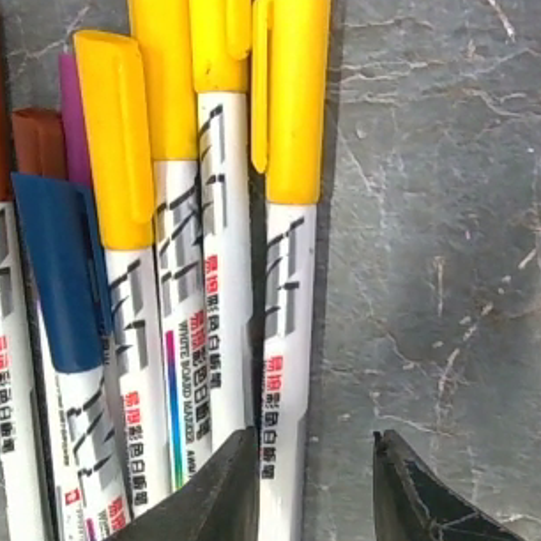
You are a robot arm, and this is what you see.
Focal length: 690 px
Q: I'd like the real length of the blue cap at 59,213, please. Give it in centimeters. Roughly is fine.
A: Roughly 4cm at its longest.
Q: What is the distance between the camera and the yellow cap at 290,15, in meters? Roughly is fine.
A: I'd say 0.13m.
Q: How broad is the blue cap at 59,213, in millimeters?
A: It measures about 13mm.
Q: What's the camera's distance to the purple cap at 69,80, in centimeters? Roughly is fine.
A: It's about 14cm away.
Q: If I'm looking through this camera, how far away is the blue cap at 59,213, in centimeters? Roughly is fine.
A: I'd estimate 14cm.
